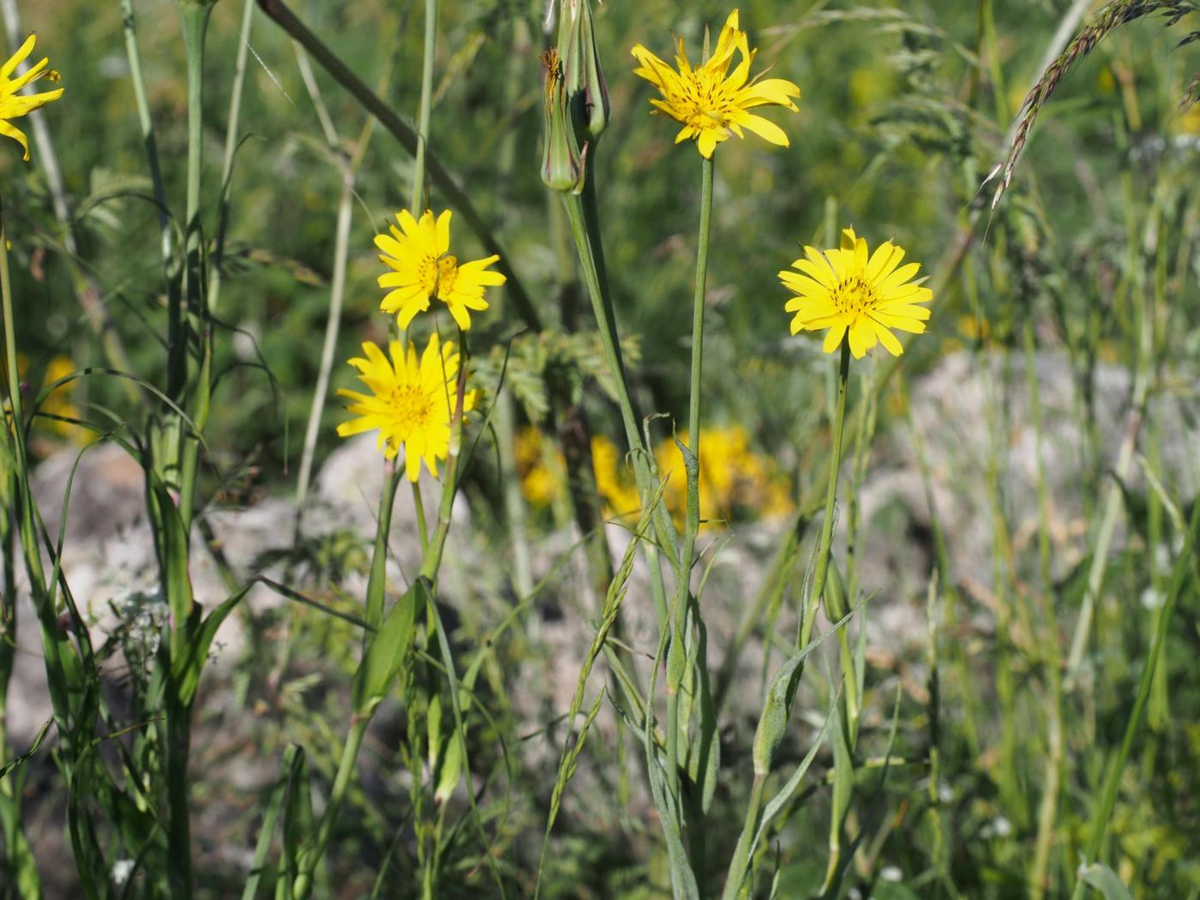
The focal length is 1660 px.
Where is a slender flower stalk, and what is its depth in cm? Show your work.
Location: (830, 504)
Edge pixels: (803, 648), (849, 344)
Size in the image = √((849 − 803)² + (648 − 344)²) = 307 px
True size ≈ 8.3 cm
Depth = focal length × true size ÷ size in the image = 1660 × 8.3 ÷ 307 = 44.9 cm
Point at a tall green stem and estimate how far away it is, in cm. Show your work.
Location: (692, 483)
Edge pixels: (672, 791), (711, 162)
Size in the image = √((711 − 672)² + (791 − 162)²) = 630 px
True size ≈ 16.8 cm
Depth = focal length × true size ÷ size in the image = 1660 × 16.8 ÷ 630 = 44.3 cm
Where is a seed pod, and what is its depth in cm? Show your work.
Location: (560, 134)
Edge pixels: (551, 48), (567, 192)
Size in the image = √((567 − 551)² + (192 − 48)²) = 145 px
True size ≈ 3.7 cm
Depth = focal length × true size ÷ size in the image = 1660 × 3.7 ÷ 145 = 42.4 cm
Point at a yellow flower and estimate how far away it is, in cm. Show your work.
Location: (717, 92)
Edge pixels: (633, 69), (798, 111)
Size in the image = √((798 − 633)² + (111 − 69)²) = 170 px
True size ≈ 4.4 cm
Depth = focal length × true size ÷ size in the image = 1660 × 4.4 ÷ 170 = 43.0 cm
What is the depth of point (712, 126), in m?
0.430
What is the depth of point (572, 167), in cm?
42.9
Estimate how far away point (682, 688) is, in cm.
47.1
